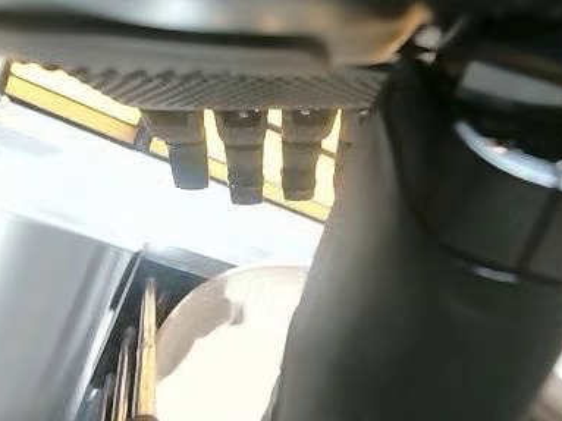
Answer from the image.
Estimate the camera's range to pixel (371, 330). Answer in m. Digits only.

0.064

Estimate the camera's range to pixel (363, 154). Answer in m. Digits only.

0.063

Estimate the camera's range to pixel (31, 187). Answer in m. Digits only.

0.280

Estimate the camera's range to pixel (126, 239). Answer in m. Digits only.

0.294

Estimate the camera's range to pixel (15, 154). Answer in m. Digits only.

0.274

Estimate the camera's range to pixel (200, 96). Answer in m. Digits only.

0.080

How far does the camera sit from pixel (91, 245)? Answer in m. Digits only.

0.292

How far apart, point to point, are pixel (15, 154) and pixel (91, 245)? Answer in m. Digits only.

0.069

